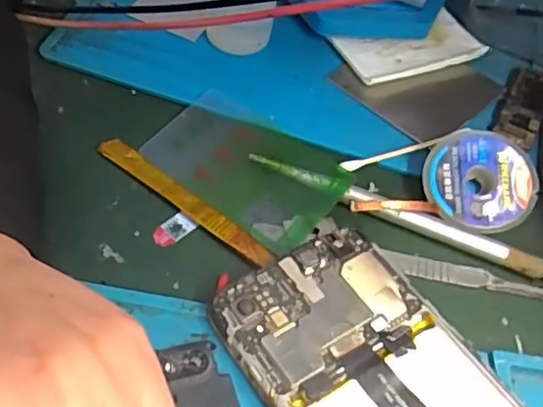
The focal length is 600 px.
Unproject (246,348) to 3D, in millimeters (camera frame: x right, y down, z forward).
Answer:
(-9, 51, 214)

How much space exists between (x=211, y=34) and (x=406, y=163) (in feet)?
0.398

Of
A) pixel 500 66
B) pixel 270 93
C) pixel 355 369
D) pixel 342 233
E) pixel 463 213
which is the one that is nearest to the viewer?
pixel 355 369

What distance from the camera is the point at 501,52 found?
34.2 cm

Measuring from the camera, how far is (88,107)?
0.287 metres

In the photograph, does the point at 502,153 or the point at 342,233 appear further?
the point at 502,153

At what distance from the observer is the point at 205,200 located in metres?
0.261

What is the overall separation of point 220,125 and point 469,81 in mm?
143

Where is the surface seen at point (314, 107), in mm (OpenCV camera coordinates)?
(20, -48, 307)

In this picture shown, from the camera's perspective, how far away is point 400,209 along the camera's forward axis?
0.869 feet

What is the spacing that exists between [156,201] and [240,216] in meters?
0.037

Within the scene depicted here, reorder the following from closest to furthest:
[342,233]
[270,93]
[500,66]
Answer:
1. [342,233]
2. [270,93]
3. [500,66]

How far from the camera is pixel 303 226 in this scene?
260 mm

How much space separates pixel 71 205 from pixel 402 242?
0.142 meters

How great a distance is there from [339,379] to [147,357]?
74 mm

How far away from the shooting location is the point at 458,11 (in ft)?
1.146

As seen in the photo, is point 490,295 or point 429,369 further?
point 490,295

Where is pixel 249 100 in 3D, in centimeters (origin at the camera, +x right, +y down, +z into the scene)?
(-1.1, -5.1, 30.1)

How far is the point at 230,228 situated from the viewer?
25.2 cm

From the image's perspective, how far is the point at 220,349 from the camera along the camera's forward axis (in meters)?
0.216

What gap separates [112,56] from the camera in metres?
0.307

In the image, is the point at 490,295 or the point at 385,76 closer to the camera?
the point at 490,295
